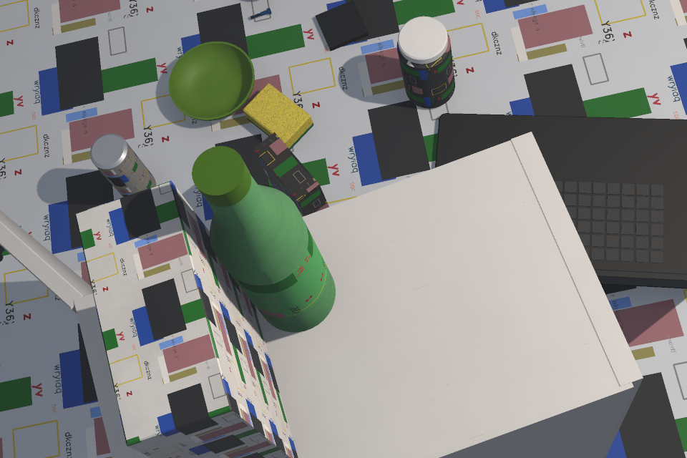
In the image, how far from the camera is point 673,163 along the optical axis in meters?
1.468

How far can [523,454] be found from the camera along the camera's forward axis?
870 millimetres

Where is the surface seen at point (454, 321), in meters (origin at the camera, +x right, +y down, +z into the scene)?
(0.081, 0.068, 0.791)

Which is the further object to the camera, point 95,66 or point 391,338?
point 95,66

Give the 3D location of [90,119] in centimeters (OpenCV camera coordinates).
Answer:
(-38.4, -16.7, 164.4)

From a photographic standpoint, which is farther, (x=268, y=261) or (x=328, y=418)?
(x=328, y=418)

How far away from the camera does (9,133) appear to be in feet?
5.436

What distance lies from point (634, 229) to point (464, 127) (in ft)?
0.902

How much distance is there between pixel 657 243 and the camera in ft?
4.694

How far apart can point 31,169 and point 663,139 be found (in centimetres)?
91.7

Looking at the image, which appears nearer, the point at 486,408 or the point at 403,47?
the point at 486,408

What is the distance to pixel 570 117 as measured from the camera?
1.515 meters

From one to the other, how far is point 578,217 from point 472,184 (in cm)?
67.0

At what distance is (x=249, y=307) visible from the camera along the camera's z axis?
78.5cm

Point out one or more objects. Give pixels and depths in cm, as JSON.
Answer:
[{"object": "box", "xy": [290, 175], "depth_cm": 136.2}, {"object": "bowl", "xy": [212, 81], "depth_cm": 163.1}]

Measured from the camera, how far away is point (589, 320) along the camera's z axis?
0.776m

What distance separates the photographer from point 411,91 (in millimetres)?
1531

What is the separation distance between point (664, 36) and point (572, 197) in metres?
0.287
